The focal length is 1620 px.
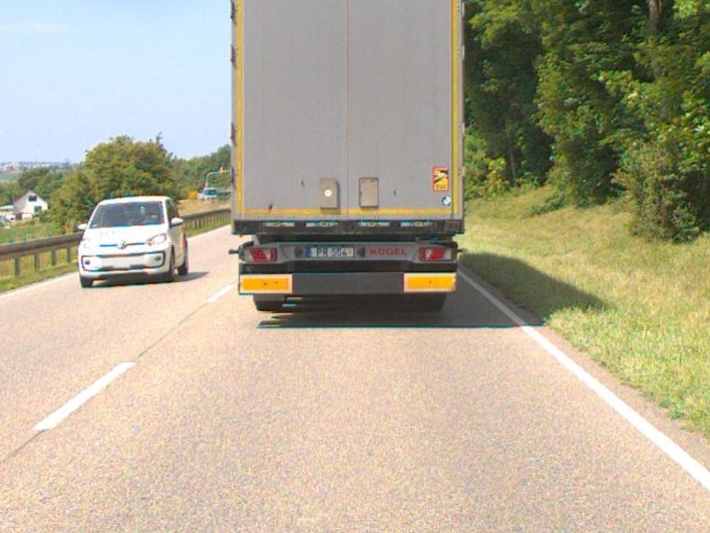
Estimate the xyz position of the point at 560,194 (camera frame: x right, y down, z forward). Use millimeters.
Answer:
(8293, -2774, 65093)

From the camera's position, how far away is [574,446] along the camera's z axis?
9656 millimetres

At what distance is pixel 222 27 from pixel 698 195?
21318 mm

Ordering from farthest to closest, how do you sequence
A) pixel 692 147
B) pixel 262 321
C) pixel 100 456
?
pixel 692 147
pixel 262 321
pixel 100 456

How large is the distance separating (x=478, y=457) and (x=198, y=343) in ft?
24.2

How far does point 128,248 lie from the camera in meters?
29.2

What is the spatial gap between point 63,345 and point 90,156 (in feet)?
180

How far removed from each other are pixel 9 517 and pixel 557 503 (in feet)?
8.59

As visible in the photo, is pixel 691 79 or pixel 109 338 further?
pixel 691 79

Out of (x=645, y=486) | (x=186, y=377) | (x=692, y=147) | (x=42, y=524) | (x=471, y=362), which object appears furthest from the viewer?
(x=692, y=147)

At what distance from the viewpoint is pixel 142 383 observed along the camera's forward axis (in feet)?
42.7

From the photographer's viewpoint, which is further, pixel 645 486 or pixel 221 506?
pixel 645 486

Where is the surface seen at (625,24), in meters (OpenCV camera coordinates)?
(7.83, -6.68, 46.48)

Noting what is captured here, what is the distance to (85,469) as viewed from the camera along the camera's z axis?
8.98 m

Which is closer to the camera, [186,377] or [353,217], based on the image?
[186,377]

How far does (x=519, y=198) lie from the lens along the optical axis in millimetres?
68513

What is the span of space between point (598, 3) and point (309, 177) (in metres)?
33.1

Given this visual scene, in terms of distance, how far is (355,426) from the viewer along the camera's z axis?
10.6m

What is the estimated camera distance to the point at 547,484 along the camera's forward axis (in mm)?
8536

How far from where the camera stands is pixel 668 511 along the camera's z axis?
25.5 feet

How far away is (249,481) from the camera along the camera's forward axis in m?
8.51

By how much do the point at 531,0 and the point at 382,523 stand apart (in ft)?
177

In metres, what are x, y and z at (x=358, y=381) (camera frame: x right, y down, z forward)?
(0.03, 0.87, 12.95)
